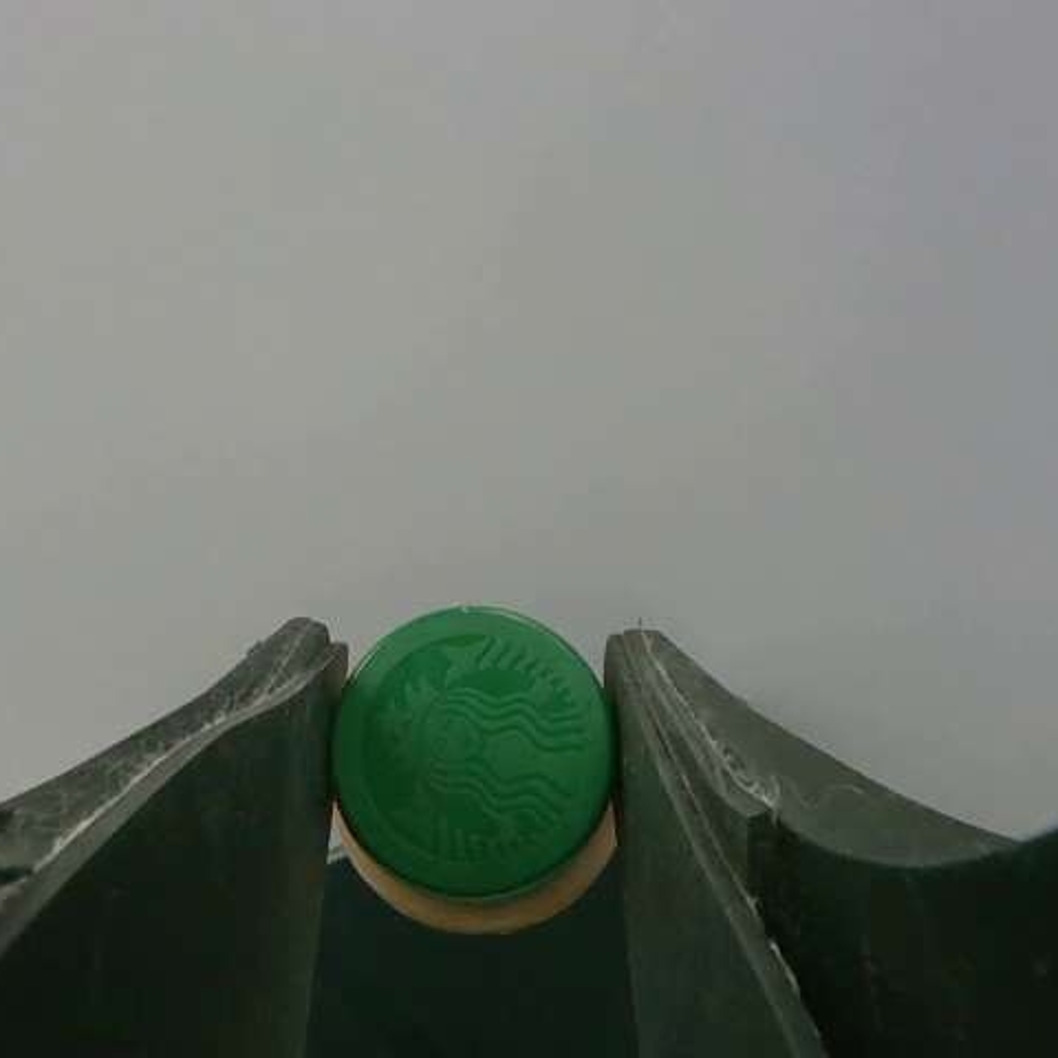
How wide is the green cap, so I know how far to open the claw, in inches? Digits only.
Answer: 1.4
